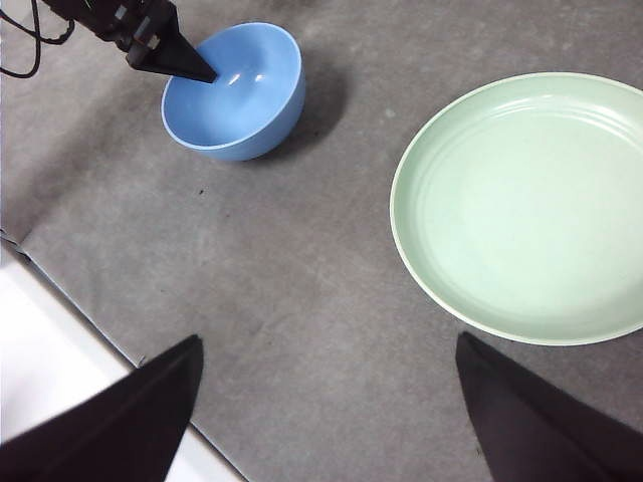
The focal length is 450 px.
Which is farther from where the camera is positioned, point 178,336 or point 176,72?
point 176,72

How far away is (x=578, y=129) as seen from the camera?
0.336 metres

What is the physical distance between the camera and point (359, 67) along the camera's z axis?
42.7cm

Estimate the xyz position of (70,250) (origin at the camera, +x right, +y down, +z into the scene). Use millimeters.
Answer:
(-257, 11, 453)

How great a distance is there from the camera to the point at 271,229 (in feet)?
1.273

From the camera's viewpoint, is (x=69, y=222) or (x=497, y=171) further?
(x=69, y=222)

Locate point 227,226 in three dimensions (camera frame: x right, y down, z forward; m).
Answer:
(-0.091, -0.012, 0.404)

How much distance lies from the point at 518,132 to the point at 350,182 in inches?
5.38

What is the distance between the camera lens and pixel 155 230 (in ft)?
1.406

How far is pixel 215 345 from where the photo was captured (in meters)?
0.363

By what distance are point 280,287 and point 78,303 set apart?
20.3cm

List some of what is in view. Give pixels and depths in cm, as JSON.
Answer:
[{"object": "white strip", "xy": [50, 351], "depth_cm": 41.3}]

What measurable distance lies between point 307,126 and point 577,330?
0.275 m

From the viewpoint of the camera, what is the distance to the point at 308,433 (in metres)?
0.314

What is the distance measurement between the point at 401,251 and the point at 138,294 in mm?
242

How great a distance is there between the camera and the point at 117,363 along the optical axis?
1.269 ft

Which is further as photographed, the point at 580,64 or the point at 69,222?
the point at 69,222

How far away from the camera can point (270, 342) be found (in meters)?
0.349
